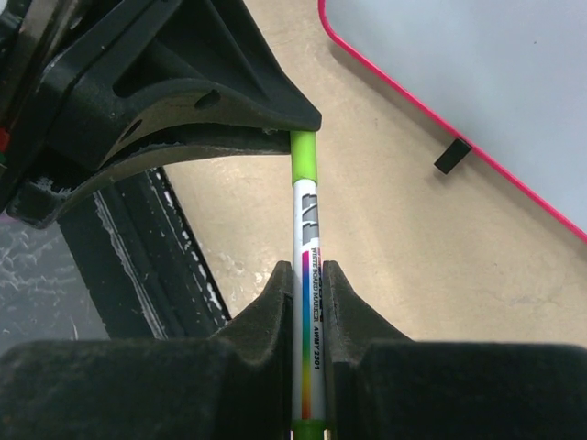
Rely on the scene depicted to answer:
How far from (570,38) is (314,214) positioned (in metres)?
0.173

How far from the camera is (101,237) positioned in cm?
37.3

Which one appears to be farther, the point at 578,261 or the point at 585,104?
the point at 578,261

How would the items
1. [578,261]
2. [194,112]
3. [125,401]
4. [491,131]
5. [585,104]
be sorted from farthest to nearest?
[578,261]
[491,131]
[585,104]
[194,112]
[125,401]

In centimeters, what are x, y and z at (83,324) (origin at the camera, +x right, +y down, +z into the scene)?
(-19.9, 9.9, 38.4)

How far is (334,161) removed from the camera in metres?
0.333

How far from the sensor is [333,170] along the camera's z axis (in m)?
0.334

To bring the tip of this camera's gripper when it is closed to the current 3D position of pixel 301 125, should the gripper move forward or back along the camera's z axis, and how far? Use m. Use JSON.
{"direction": "forward", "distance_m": 0.024}

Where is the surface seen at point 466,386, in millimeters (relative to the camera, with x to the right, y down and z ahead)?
(14, 14, 32)

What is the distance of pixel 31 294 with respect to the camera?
39.1 centimetres

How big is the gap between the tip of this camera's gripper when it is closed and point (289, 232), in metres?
0.196

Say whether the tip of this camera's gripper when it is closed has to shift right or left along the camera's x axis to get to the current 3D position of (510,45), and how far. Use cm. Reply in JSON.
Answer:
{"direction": "right", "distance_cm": 11.9}

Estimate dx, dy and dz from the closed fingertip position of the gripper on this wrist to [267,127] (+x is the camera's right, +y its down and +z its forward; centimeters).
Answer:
(-1.7, -5.4, 1.1)

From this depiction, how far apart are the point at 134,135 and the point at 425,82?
0.751ft

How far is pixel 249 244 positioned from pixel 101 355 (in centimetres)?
31.9

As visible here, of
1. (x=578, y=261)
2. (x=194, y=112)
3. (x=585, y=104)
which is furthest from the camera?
(x=578, y=261)

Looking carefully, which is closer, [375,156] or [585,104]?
[585,104]

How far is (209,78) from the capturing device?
135 millimetres

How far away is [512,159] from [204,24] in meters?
0.227

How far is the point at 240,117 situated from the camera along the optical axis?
14.5 cm

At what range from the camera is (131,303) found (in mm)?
371

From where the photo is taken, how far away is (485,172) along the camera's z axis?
0.310 metres

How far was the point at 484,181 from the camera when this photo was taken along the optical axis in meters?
0.310

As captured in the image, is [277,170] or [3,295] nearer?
[277,170]

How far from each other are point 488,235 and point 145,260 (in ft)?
0.977

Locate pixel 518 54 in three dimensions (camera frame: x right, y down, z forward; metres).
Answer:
(0.130, -0.096, 0.224)

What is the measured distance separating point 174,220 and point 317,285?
27.2 cm
